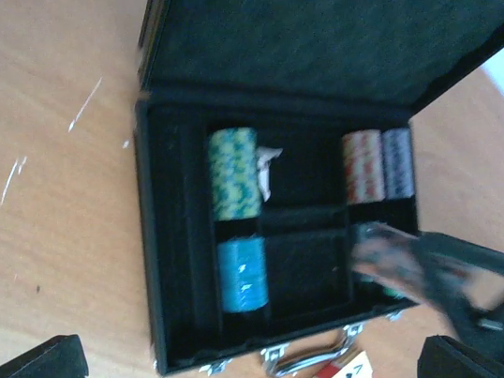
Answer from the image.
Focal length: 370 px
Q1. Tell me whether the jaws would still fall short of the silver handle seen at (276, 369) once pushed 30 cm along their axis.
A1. nope

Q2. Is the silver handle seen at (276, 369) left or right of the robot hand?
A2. right

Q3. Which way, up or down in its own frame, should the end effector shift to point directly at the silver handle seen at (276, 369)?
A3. down

